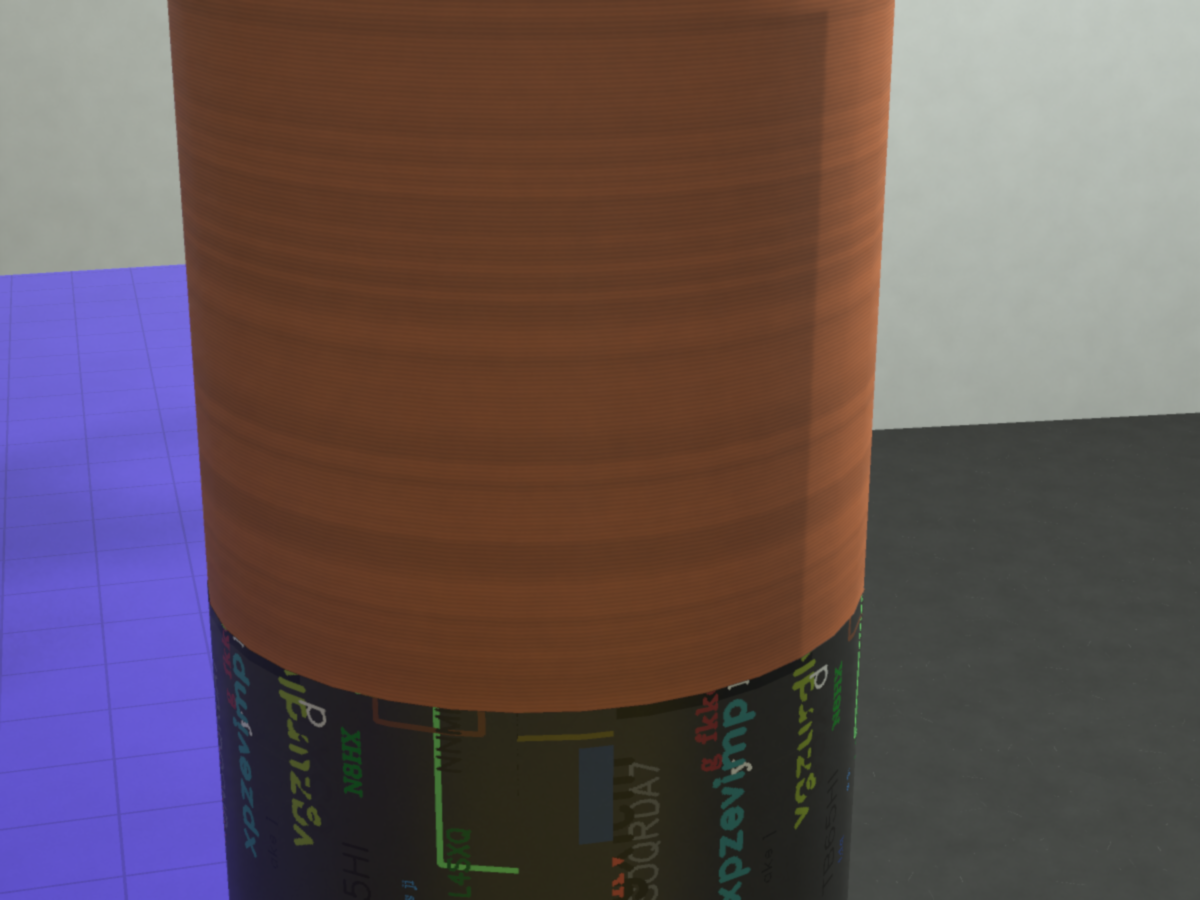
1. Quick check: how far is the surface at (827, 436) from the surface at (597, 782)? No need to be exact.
5 cm
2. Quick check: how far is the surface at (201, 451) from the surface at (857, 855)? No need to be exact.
182 cm
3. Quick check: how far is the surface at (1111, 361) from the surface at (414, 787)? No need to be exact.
320 cm
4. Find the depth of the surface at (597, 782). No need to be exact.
23 cm
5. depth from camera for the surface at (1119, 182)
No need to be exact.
319 cm
